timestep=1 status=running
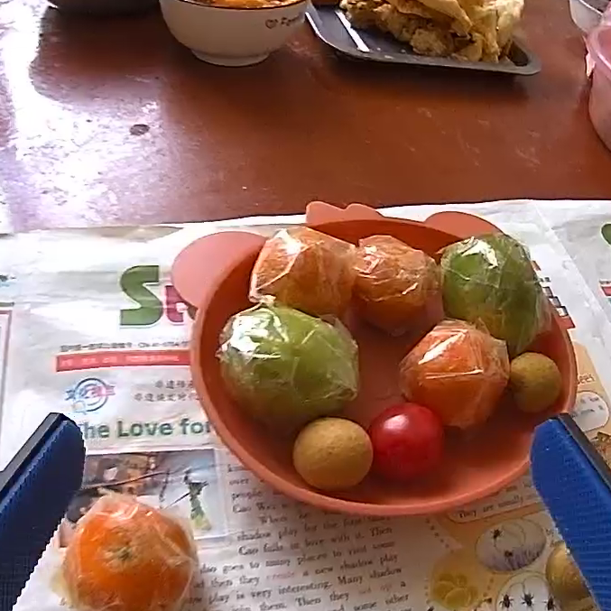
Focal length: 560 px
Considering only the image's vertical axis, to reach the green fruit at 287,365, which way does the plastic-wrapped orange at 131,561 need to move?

up

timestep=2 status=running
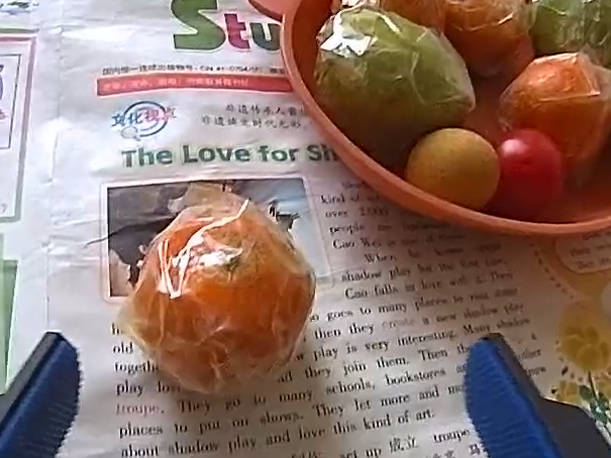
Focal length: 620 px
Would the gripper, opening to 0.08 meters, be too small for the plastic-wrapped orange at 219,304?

no

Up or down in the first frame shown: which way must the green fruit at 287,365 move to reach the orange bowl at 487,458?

down

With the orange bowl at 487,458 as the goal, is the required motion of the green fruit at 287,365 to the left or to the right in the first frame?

right

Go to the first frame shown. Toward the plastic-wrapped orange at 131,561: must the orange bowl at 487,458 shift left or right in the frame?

left

